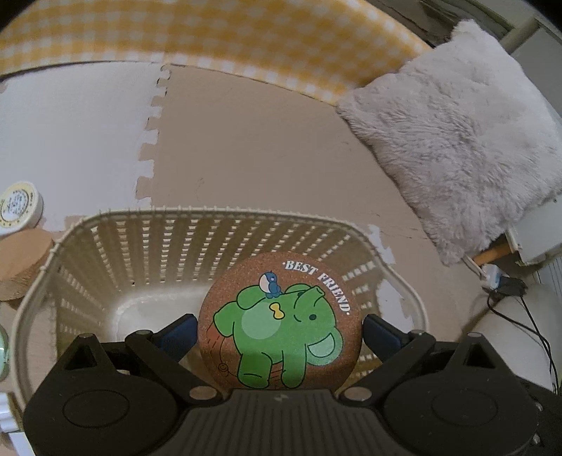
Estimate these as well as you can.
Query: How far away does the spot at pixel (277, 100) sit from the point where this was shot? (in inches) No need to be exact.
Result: 14 in
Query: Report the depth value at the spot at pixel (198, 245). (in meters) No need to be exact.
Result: 0.15 m
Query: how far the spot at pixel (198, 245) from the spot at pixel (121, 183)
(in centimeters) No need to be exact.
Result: 13 cm
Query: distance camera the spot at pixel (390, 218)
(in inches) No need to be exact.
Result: 14 in
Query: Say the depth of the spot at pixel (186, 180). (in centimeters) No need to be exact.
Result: 24 cm
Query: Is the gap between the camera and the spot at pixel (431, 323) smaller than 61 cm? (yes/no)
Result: Yes
